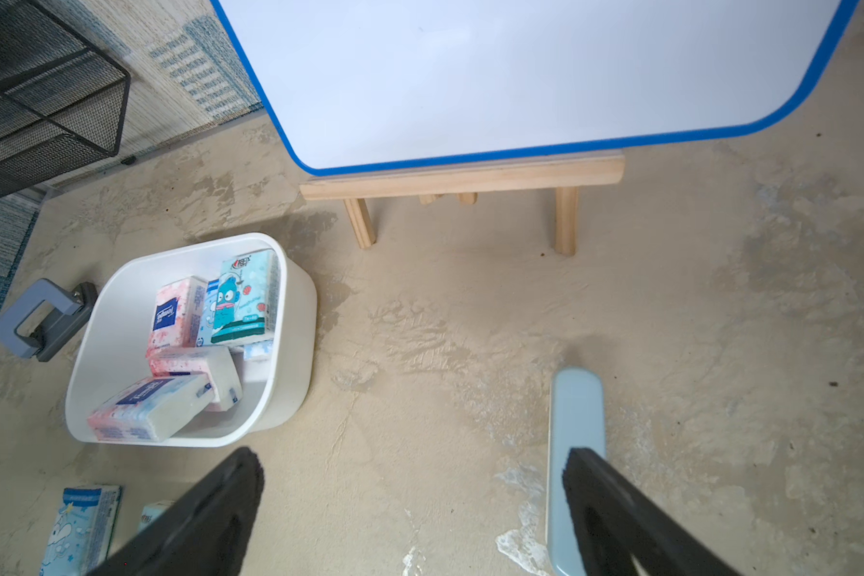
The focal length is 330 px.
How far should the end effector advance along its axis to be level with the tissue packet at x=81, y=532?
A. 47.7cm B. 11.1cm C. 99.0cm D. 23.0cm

B. 11.1cm

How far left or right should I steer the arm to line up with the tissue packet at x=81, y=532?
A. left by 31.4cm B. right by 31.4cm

A. left by 31.4cm

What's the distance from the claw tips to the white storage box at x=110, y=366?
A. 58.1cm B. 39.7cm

B. 39.7cm

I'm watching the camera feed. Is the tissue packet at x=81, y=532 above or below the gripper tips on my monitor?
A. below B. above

A. below

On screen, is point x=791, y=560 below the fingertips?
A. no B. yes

B. yes

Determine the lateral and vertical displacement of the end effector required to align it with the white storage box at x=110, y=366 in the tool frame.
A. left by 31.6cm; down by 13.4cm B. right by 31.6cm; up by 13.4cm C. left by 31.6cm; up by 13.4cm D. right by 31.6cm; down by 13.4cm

A. left by 31.6cm; down by 13.4cm

